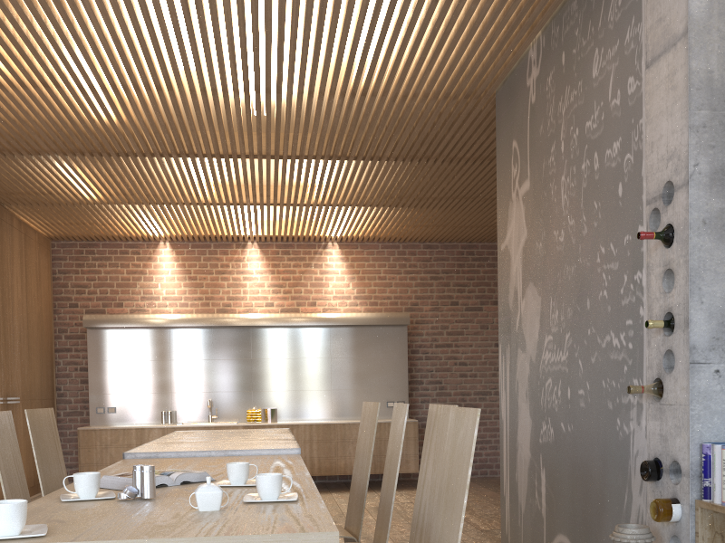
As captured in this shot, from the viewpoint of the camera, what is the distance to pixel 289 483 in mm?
3063

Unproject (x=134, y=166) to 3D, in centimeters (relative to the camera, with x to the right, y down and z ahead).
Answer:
(-205, -93, 746)

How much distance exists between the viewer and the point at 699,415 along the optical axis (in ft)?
9.84

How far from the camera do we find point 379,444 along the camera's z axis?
958 centimetres

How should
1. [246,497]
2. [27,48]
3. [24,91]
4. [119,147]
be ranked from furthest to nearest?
[119,147], [24,91], [27,48], [246,497]

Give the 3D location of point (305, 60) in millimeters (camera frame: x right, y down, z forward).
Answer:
(-343, -1257, 5147)

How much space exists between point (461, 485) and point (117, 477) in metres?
1.47

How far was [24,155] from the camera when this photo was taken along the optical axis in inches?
272

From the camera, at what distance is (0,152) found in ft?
22.5

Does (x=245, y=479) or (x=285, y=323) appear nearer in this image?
(x=245, y=479)

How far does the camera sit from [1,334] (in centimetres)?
819

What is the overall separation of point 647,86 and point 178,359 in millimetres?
7699

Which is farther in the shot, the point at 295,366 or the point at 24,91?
the point at 295,366

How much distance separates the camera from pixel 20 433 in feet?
28.0

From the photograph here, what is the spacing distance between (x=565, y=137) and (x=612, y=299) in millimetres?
1087

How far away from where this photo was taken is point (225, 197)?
27.8 feet

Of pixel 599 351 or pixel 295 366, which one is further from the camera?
pixel 295 366

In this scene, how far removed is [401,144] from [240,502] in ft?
15.4

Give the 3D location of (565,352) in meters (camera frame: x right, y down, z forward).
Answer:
(1.10, 0.44, 4.28)

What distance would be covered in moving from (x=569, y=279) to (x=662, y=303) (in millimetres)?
1034

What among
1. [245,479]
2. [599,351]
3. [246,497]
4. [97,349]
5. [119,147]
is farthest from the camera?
[97,349]

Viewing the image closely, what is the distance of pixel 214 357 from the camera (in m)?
10.2

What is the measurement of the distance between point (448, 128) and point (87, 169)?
10.8ft
